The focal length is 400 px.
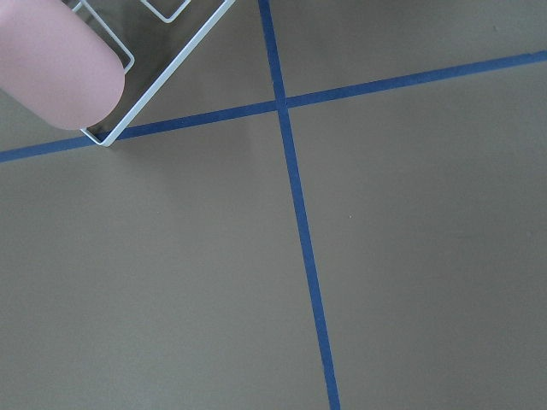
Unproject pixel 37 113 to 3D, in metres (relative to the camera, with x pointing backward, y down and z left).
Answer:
(-0.295, -0.070, 0.176)

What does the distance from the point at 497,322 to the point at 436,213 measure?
4.65 inches

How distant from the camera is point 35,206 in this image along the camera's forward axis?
0.384 m

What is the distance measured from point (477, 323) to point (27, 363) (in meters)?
0.437

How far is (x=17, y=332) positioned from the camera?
0.389 metres

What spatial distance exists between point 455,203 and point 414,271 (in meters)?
0.074

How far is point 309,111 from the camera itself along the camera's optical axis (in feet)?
1.225

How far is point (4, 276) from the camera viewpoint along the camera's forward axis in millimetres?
387

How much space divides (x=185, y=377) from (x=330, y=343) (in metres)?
0.144

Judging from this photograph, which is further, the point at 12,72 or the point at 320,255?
the point at 320,255

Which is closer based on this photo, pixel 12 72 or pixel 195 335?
pixel 12 72

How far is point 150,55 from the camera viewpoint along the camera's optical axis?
1.230 feet

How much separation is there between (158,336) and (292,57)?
296 mm

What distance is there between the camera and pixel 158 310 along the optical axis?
1.258ft

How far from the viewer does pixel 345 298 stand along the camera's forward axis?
37.7 centimetres

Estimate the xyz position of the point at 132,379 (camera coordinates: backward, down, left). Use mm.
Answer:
(-386, 168, 138)

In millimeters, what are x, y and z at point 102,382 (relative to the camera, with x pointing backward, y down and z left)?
(-387, 171, 168)

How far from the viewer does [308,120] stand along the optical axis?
1.226 feet

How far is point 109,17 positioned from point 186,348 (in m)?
0.324

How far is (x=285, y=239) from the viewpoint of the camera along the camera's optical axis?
1.239 feet

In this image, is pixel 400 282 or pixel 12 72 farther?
pixel 400 282
